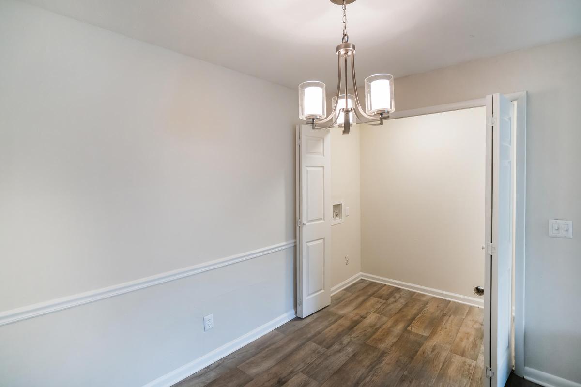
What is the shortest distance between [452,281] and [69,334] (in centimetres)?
383

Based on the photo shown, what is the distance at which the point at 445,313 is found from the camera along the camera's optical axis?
3.20 meters

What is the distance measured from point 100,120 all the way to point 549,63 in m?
3.13

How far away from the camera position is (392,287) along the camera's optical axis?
4004 mm

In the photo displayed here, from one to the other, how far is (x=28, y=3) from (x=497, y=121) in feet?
9.28

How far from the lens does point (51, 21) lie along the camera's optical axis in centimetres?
161

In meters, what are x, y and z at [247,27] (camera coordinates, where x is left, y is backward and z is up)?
(0.28, -1.81, 1.05)

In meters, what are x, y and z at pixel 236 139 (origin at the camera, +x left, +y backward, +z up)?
(0.48, -2.55, 0.48)

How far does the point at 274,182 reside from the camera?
290 centimetres

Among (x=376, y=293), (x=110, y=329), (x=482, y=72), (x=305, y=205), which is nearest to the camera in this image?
(x=110, y=329)

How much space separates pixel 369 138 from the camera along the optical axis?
4.18 m

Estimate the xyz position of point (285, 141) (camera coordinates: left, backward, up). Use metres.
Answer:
(0.05, -3.02, 0.55)

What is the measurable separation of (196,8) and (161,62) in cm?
63

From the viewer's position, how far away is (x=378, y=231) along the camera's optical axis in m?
4.16

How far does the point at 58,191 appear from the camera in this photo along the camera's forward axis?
5.38 ft

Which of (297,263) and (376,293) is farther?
(376,293)

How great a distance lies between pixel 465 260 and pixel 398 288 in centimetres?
94

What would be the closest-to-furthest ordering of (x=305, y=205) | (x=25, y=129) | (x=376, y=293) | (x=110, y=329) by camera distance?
1. (x=25, y=129)
2. (x=110, y=329)
3. (x=305, y=205)
4. (x=376, y=293)

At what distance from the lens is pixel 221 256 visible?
2445mm

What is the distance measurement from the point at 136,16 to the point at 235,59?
2.53 ft

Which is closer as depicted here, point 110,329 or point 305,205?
point 110,329

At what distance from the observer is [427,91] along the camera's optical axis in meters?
2.59

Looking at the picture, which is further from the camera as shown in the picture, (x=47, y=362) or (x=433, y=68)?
(x=433, y=68)
